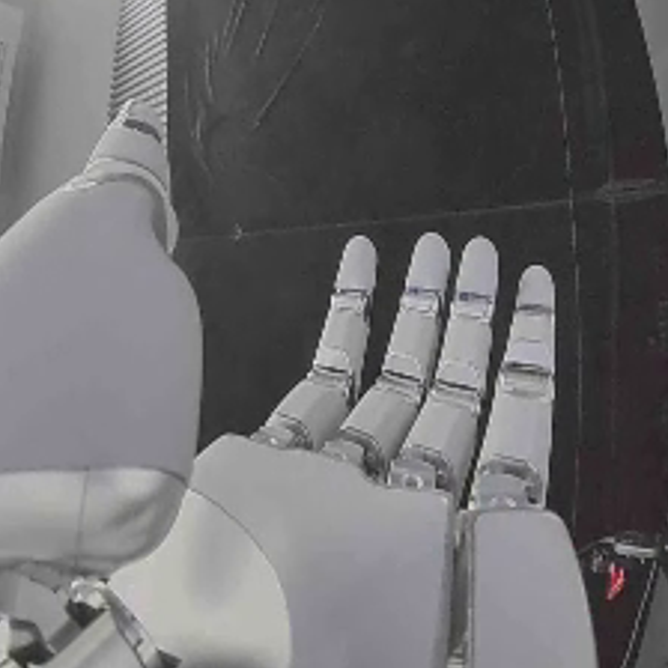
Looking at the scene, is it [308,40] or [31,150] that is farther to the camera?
[31,150]

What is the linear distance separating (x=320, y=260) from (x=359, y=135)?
24.2 cm

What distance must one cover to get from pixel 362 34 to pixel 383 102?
0.147 metres

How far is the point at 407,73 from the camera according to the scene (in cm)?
77.9

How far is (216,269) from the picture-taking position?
1119mm

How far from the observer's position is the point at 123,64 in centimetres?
145.9

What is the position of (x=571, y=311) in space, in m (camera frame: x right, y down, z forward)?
(0.416, -0.012, 0.671)

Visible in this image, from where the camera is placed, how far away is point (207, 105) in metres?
1.097

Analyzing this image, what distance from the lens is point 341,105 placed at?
86.4 cm

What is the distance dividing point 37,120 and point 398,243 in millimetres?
1960

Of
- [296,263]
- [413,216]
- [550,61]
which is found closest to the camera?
[550,61]

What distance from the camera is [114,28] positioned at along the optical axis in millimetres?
1512

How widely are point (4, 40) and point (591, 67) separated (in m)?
2.410

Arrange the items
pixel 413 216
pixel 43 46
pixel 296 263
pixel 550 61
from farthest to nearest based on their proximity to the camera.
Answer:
pixel 43 46, pixel 296 263, pixel 413 216, pixel 550 61

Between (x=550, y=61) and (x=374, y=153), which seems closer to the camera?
(x=550, y=61)

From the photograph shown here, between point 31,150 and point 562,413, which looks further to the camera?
point 31,150

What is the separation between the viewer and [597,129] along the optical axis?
61.4 cm

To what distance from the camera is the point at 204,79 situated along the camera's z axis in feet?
3.602

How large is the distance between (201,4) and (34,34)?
1261mm

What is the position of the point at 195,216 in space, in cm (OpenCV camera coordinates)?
(-41.8, -28.3, 115.7)

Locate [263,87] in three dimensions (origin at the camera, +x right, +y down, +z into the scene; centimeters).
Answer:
(-17.4, -52.0, 97.8)

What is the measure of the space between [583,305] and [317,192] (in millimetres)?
589

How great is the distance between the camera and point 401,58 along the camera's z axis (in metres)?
0.780
